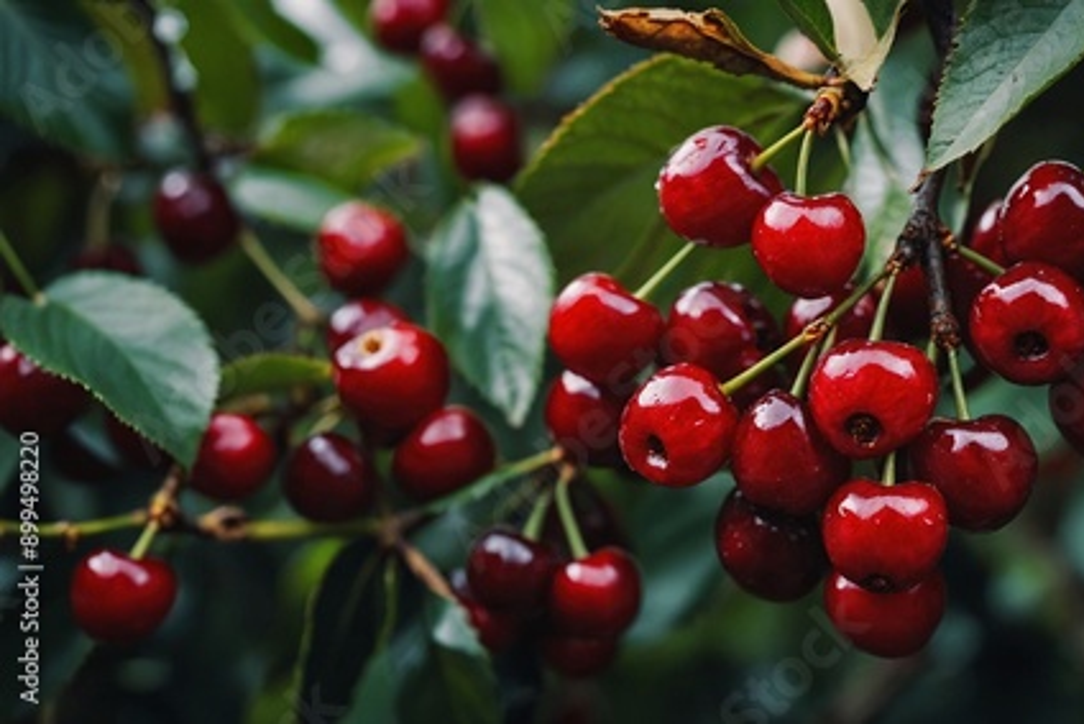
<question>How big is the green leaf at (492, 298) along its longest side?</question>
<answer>Approx. 5 centimetres.</answer>
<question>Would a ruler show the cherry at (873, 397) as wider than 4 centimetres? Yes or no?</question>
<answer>No.</answer>
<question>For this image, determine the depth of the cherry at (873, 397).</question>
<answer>Approx. 36 centimetres.</answer>
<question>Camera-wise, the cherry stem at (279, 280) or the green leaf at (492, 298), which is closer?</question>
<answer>The green leaf.</answer>
